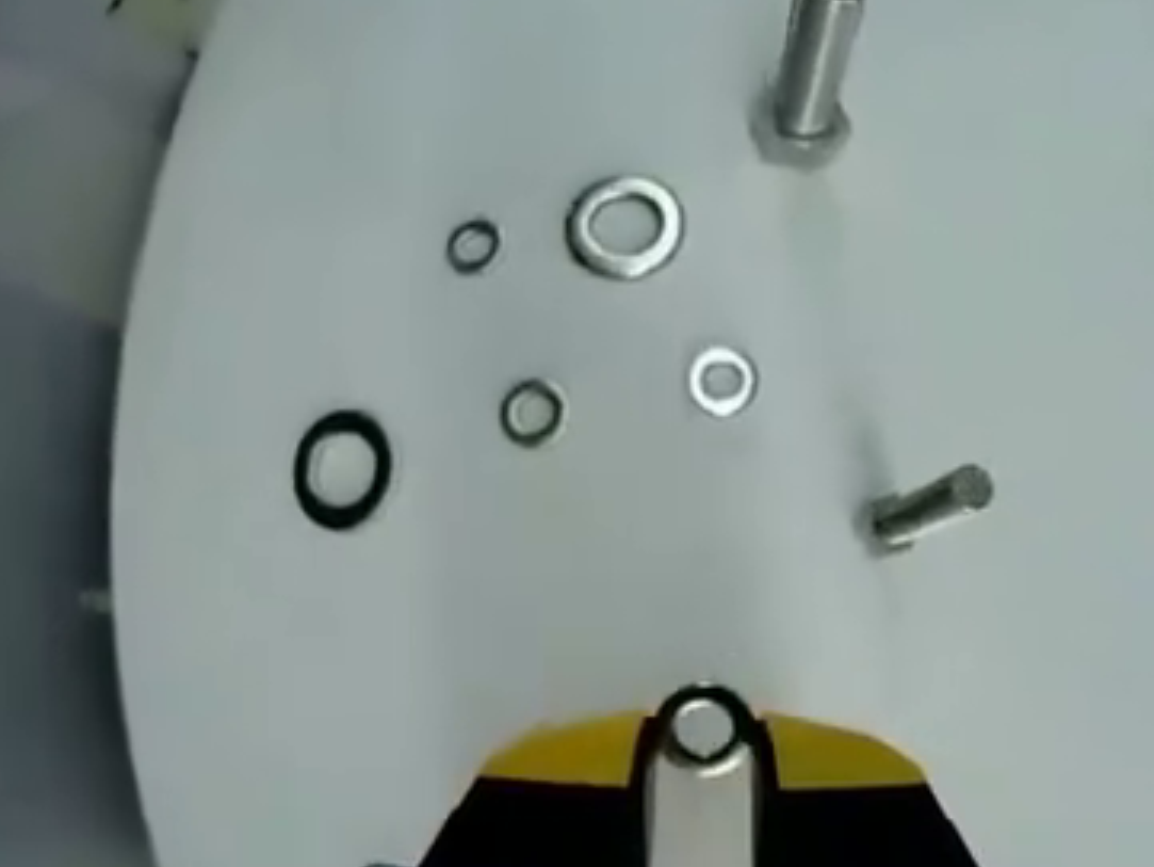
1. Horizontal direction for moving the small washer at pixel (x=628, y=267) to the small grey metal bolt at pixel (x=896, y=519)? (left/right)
Right.
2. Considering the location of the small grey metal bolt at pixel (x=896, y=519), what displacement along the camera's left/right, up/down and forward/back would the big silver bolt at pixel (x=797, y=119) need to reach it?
Right 17 millimeters, down 118 millimeters, back 34 millimeters.
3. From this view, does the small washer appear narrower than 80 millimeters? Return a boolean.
True
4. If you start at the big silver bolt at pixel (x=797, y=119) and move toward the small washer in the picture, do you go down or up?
Down.
